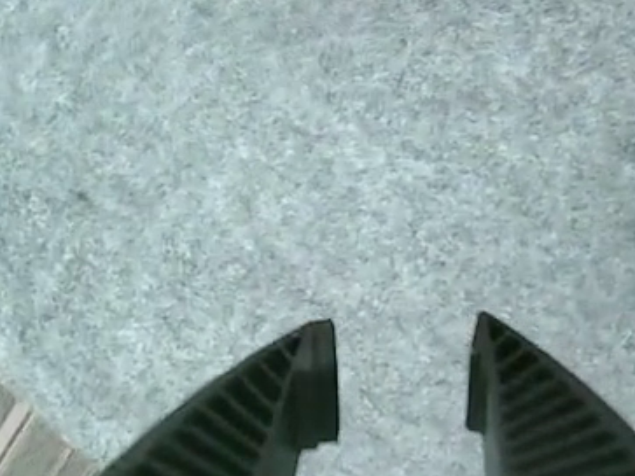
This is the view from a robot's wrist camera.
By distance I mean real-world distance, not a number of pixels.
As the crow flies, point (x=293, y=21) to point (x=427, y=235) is 8.8 cm.
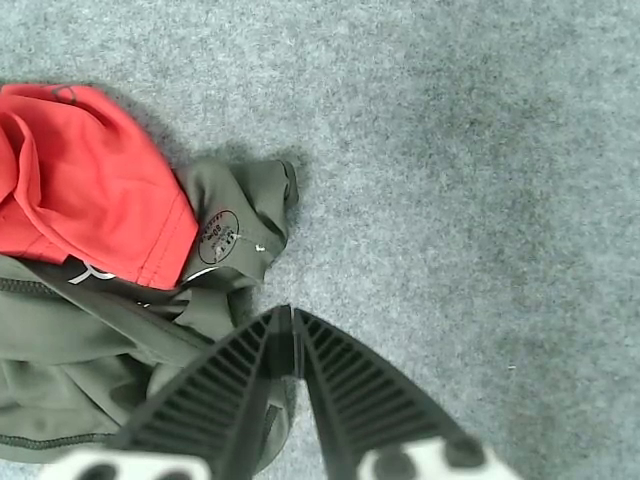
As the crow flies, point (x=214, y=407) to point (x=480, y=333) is 20.1 cm.
